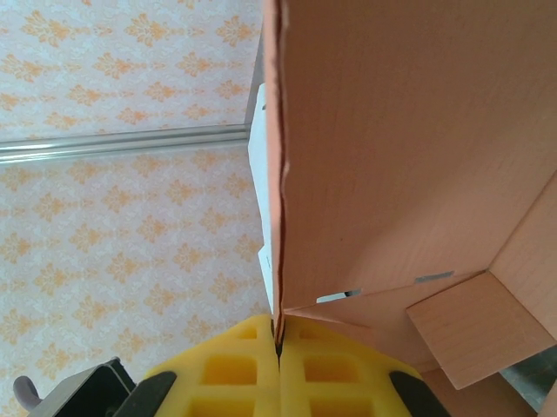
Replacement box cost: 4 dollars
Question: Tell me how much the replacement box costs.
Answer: The replacement box costs 4 dollars.

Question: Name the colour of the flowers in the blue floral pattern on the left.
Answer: The floral pattern is orange, not blue.

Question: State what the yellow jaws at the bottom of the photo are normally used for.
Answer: They are normally used for gripping and holding objects.

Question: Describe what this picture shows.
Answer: A yellow gripper is pinching the edge of a brown cardboard box or panel, with a floral-patterned surface crossed by a metallic strip on the left.

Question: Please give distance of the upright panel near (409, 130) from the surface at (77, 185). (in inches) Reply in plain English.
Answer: distance from the upright panel near (409, 130) to the surface at (77, 185) is roughly 29.8 inches

